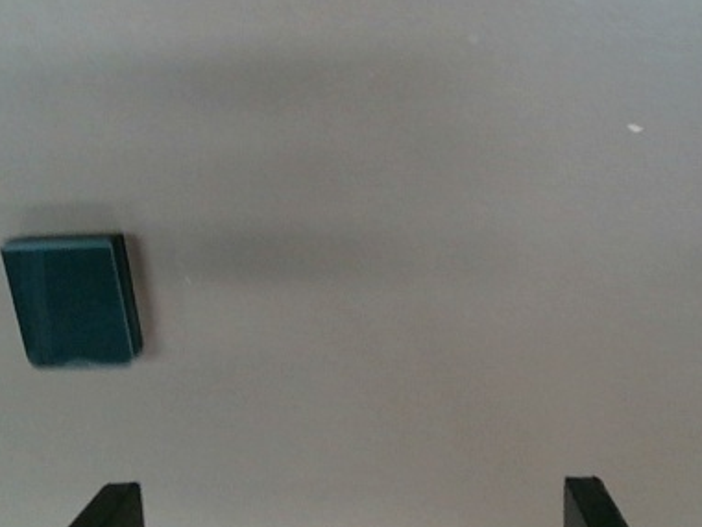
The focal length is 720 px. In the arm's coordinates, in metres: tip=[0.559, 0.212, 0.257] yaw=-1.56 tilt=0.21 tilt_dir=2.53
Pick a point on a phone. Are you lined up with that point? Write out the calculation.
Phone: at (74, 302)
Going straight down, the gripper lands at: (433, 209)
Offset right in the image ≈ -0.215 m
Offset up in the image ≈ -0.057 m
Image right, in the arm's axes = (cos(yaw), sin(yaw)) = (cos(-1.56), sin(-1.56)) = (0.011, -1.000)
Image up, in the arm's axes = (-sin(yaw), cos(yaw)) = (1.000, 0.011)
Move = offset right · image right + offset up · image up = -0.215 · (0.011, -1.000) + (-0.057) · (1.000, 0.011) = (-0.059, 0.214) m
New position = tip + move = (0.559, 0.212) + (-0.059, 0.214) = (0.500, 0.426) m
Distance to move = √((-0.059)² + 0.214²) = 0.222 m
Lined up (within 0.02 m)? 0.222 ≥ 0.02, so no
